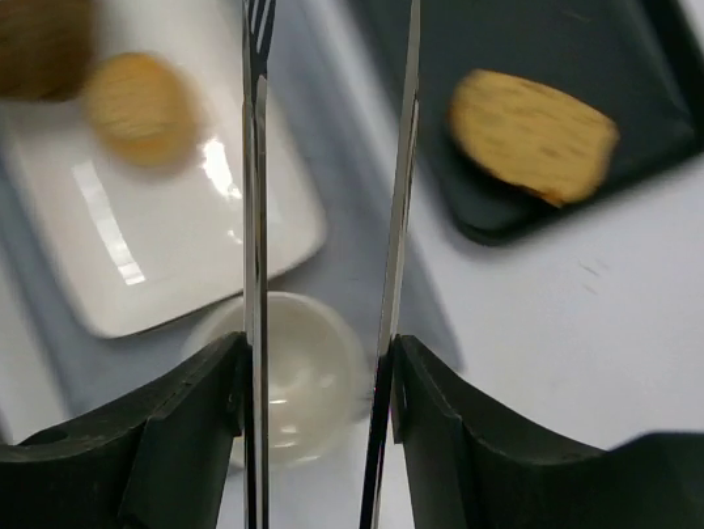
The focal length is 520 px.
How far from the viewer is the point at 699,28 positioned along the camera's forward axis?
41.6 centimetres

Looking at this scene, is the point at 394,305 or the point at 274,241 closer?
the point at 274,241

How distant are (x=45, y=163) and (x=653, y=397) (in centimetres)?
43.9

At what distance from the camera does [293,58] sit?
13.49 inches

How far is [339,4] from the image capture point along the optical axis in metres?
0.366

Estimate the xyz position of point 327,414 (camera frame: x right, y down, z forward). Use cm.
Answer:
(-1.2, 7.3, 24.8)

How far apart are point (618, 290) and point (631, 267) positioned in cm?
2.0

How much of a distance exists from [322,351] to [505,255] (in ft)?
0.575

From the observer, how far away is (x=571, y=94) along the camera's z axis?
39.1 cm

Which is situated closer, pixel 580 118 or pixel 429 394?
pixel 429 394

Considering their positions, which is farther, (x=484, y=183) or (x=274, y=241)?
(x=484, y=183)

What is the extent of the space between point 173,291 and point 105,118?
0.340ft

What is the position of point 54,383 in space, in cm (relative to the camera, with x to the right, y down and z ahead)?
(-18.2, 7.2, 30.5)

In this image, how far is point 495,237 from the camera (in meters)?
0.349

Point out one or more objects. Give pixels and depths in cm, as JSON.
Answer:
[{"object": "slice", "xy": [533, 136], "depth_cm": 35.5}]

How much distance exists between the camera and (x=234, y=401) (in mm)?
134

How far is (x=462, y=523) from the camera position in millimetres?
68

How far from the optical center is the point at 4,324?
0.305m
